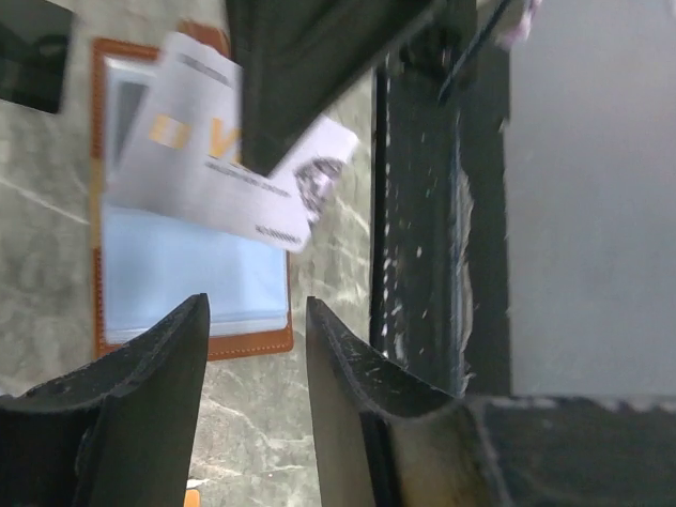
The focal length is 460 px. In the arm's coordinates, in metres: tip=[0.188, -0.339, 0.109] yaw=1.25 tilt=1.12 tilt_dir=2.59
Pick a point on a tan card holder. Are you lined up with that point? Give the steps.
Tan card holder: at (272, 341)
Spot straight below the gripper: (182, 316)
Offset right in the image ~ 0.049 m
Offset up in the image ~ -0.012 m
Image right, in the arm's axes = (cos(yaw), sin(yaw)) = (cos(1.25), sin(1.25)) = (0.315, 0.949)
Image up, in the arm's axes = (-sin(yaw), cos(yaw)) = (-0.949, 0.315)
Move = offset right * image right + offset up * image up = 0.049 * (0.315, 0.949) + (-0.012) * (-0.949, 0.315) = (0.027, 0.043) m
New position = tip + move = (0.188, -0.339) + (0.027, 0.043) = (0.215, -0.296) m
Length of the move = sqrt(0.027**2 + 0.043**2) = 0.051 m
Lined up (within 0.02 m)? 0.051 >= 0.02, so no
